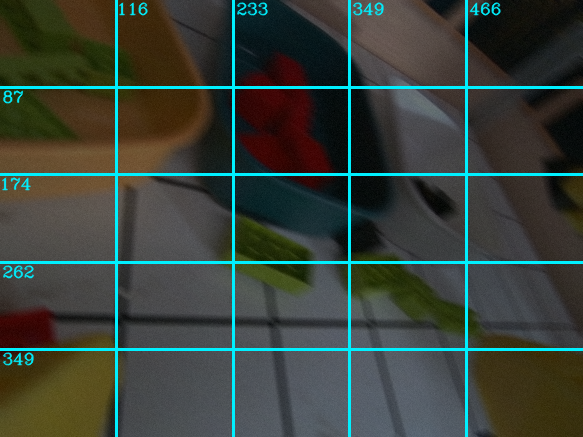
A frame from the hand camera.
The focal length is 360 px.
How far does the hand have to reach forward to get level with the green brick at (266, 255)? Roughly 0.144 m.
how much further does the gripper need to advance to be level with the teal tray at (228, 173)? Roughly 0.159 m.
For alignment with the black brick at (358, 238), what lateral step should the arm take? Right 0.057 m.
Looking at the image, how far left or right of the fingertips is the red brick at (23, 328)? Left 0.114 m.
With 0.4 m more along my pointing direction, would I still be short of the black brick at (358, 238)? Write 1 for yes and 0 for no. 0
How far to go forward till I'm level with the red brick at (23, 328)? Roughly 0.045 m.
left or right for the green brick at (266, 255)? Left.
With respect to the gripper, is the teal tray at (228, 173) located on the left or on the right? Left.
